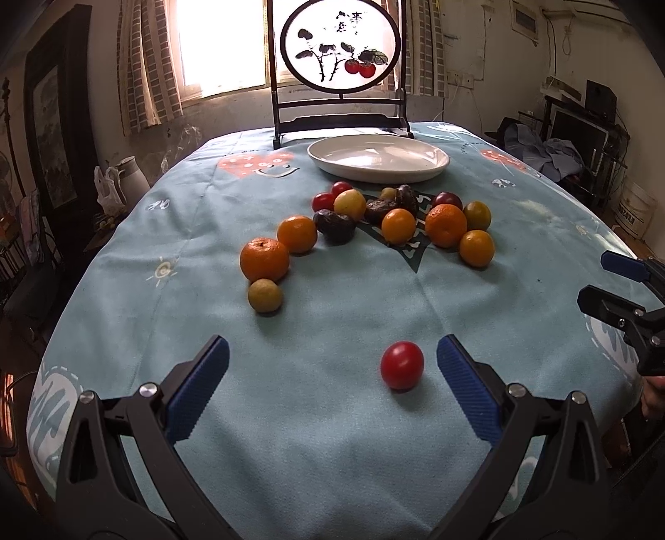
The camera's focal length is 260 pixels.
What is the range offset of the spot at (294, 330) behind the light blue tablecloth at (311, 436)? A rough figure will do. 63 mm.
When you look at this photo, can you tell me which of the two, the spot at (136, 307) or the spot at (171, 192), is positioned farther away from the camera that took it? The spot at (171, 192) sits farther back.
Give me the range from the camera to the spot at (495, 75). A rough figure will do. About 979 mm from the camera.
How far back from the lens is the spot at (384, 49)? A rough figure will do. About 464 mm from the camera.
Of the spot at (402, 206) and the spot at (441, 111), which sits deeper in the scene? Probably the spot at (441, 111).
